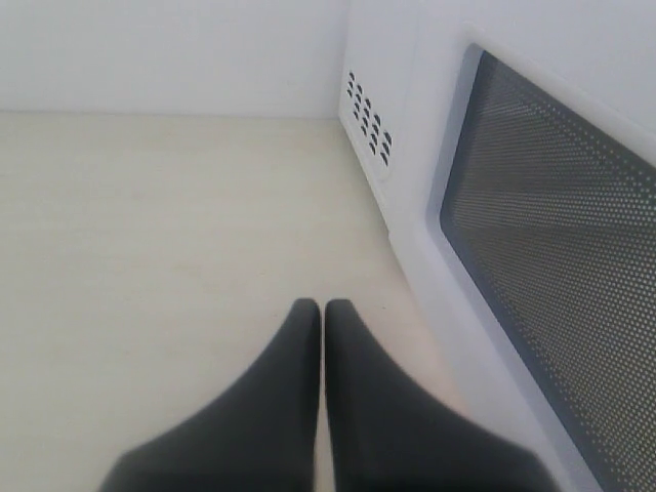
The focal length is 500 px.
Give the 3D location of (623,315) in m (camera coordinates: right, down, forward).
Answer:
(0.117, 0.036, 0.200)

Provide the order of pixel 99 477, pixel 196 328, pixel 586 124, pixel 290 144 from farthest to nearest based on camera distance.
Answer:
pixel 290 144
pixel 196 328
pixel 99 477
pixel 586 124

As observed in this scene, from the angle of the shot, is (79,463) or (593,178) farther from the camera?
(79,463)

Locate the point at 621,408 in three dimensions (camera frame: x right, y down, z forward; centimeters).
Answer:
(11.7, 7.3, 20.1)

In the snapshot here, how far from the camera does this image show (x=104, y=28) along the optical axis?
1.837 feet

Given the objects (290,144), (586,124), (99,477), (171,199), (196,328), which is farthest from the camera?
(290,144)

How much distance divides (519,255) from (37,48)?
21.91 inches

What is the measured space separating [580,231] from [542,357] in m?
0.068

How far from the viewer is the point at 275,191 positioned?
0.512 metres

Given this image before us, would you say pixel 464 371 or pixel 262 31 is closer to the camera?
pixel 464 371

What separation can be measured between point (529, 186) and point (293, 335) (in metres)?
0.197

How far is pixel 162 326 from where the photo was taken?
0.354m

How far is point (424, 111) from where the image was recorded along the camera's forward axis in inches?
14.15

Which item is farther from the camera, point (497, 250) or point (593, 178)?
point (497, 250)

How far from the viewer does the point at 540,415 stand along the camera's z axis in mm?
249

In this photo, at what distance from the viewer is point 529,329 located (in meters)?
0.258

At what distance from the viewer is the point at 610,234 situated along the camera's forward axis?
20.5cm

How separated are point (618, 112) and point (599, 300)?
0.077 metres

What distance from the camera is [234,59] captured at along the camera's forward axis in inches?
23.59

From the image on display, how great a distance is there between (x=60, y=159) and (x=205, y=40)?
0.205 m

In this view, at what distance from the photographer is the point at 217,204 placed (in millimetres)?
483

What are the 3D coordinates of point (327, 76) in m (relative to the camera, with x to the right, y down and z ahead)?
(0.002, -0.182, 0.627)

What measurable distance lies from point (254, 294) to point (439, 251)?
143 millimetres
